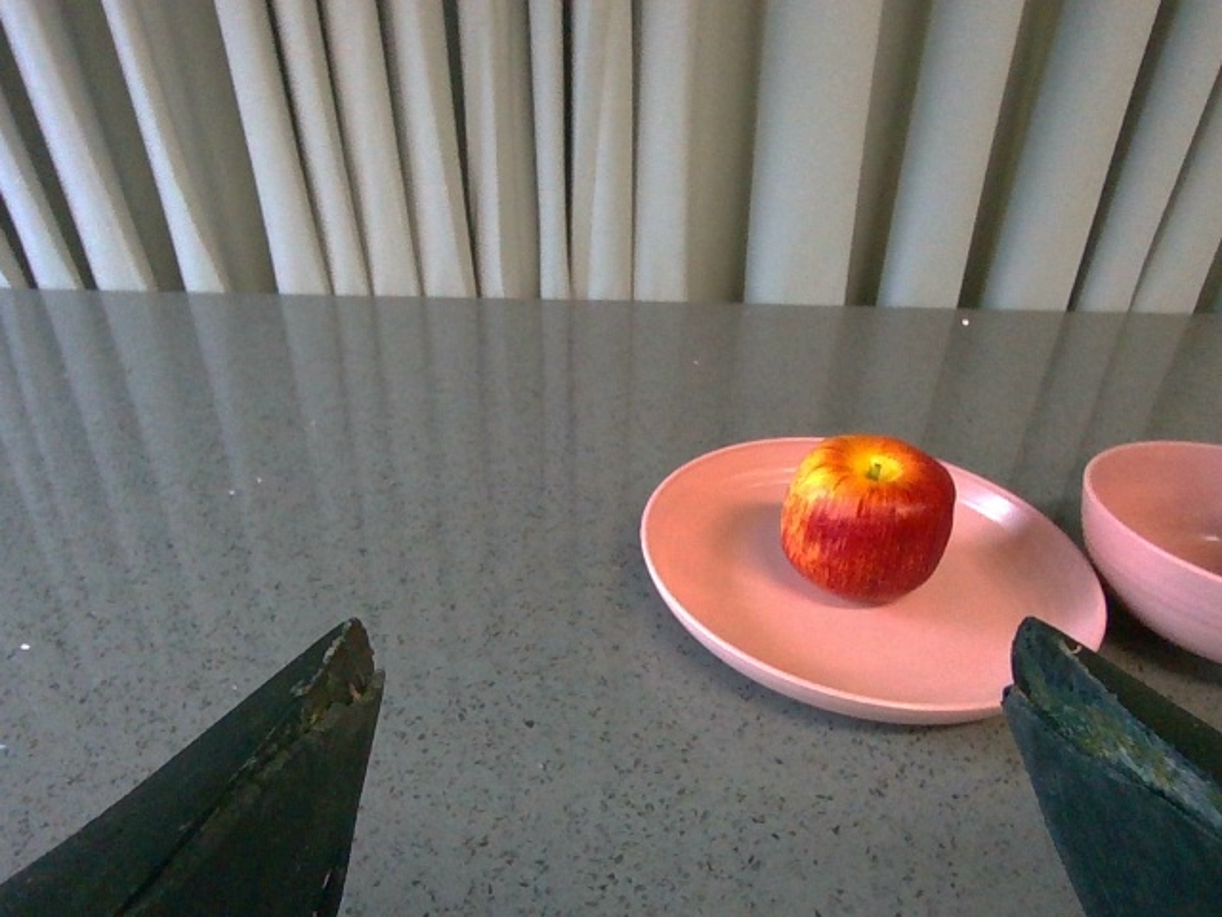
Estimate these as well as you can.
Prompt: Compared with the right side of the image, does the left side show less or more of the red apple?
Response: less

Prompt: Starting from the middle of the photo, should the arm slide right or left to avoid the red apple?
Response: left

